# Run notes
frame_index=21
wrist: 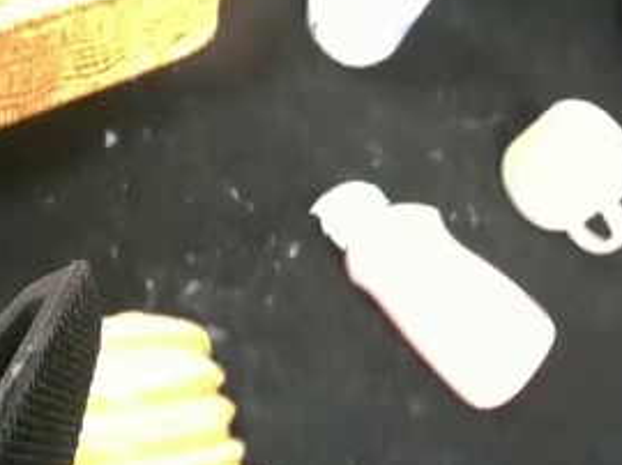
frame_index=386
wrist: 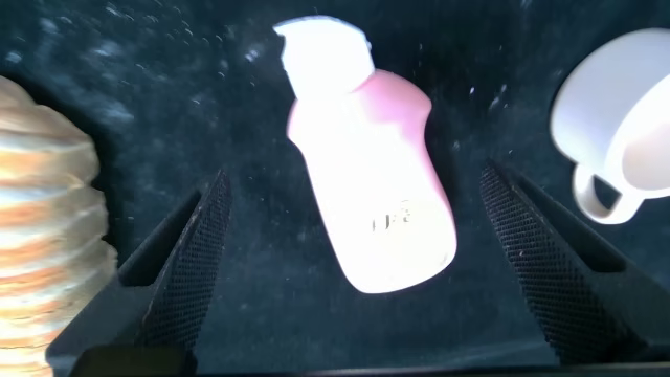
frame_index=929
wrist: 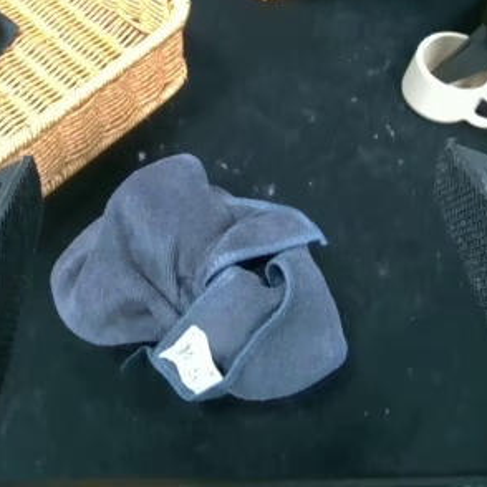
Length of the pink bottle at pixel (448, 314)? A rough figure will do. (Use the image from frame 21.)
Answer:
Approx. 12 cm.
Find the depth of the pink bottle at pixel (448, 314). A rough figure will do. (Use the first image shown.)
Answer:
Approx. 32 cm.
